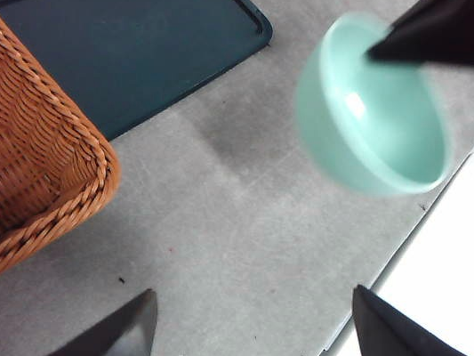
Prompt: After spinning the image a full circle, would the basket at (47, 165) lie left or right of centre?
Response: Left

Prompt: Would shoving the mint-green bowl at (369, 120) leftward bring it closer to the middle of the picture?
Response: Yes

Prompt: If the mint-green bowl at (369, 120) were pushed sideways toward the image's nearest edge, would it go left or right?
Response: Right

